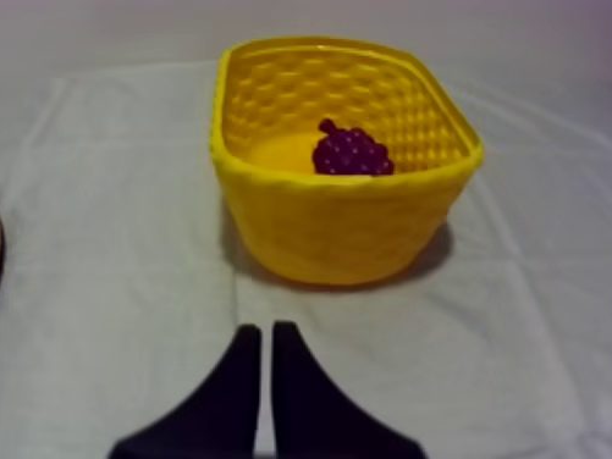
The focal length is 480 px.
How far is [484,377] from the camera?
288 millimetres

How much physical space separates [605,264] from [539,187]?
0.367 ft

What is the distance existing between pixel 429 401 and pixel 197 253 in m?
0.21

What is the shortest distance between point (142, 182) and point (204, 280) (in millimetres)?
140

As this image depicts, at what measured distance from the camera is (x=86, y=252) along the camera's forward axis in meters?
0.36

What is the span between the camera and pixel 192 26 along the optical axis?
1.889 ft

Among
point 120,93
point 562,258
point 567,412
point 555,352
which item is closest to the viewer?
point 567,412

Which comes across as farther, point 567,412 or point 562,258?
point 562,258

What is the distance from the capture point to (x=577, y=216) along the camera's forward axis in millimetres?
411

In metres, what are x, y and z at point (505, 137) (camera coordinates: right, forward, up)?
(0.232, 0.511, 0.107)

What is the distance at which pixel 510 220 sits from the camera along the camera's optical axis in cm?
40.4

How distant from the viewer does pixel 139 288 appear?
1.107 ft

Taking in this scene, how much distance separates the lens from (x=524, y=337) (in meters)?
0.31

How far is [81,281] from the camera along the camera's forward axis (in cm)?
33.9

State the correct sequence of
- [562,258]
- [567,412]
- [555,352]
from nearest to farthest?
[567,412] < [555,352] < [562,258]

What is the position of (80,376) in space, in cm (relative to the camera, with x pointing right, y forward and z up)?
(-15.0, 28.1, -9.9)

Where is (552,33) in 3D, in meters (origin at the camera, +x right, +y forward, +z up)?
(0.389, 0.626, 0.305)

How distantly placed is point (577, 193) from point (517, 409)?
271mm

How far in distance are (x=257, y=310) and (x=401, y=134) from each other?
0.20 meters

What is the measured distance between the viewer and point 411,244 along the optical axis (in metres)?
0.32

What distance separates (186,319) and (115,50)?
0.44 meters

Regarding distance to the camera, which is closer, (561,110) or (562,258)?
(562,258)

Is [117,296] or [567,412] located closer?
[567,412]
